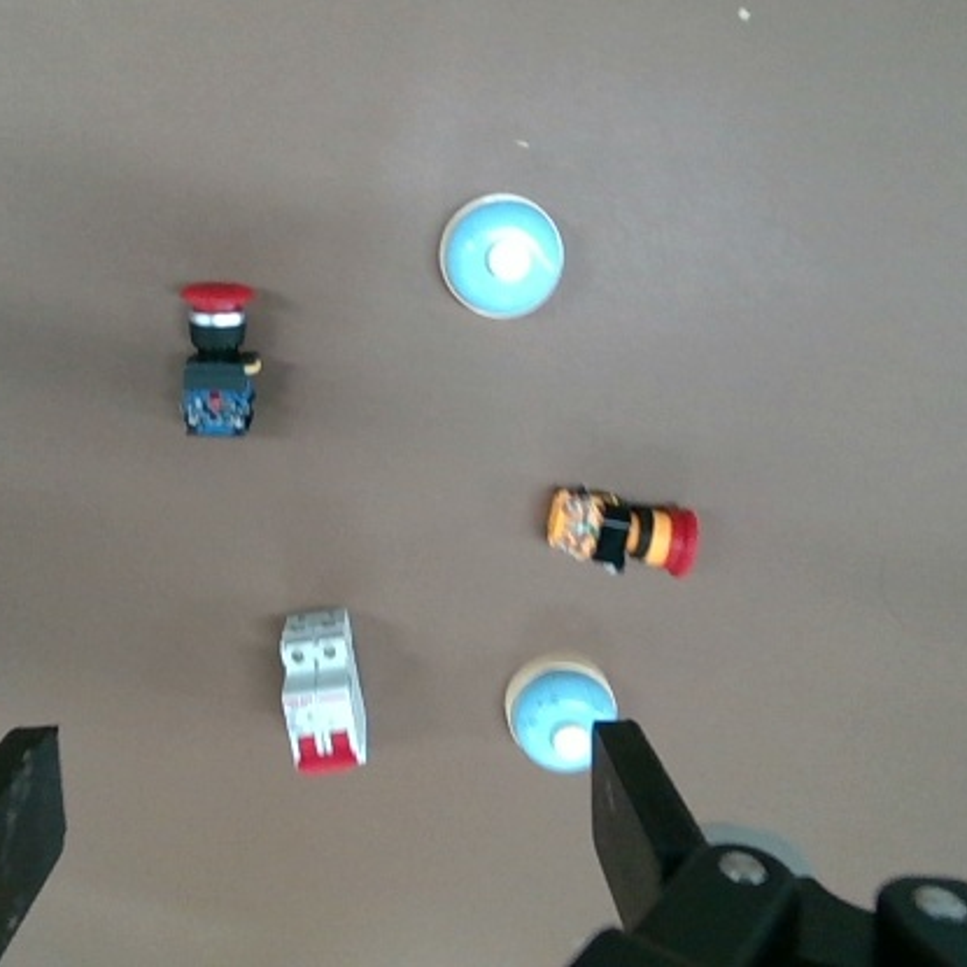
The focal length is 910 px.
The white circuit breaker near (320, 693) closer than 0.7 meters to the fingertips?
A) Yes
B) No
A

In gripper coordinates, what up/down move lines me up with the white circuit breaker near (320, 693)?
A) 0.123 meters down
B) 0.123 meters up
A

